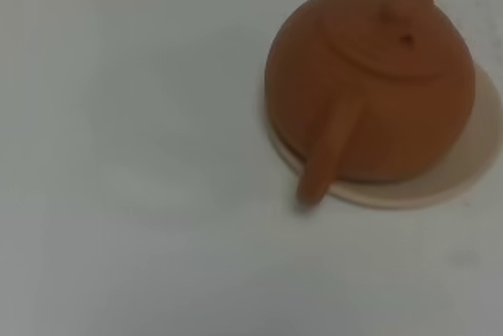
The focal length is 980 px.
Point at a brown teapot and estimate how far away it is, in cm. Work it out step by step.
Pixel: (369, 67)
Edges: (268, 112), (470, 57)
Apparent size = √((470 − 268)² + (112 − 57)²) = 209 px
True size ≈ 8.6 cm
Distance from the camera = focal length × true size / apparent size = 980 × 8.6 / 209 = 40.3 cm
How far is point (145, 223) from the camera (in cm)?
42.1
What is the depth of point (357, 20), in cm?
39.0
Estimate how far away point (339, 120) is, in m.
0.386
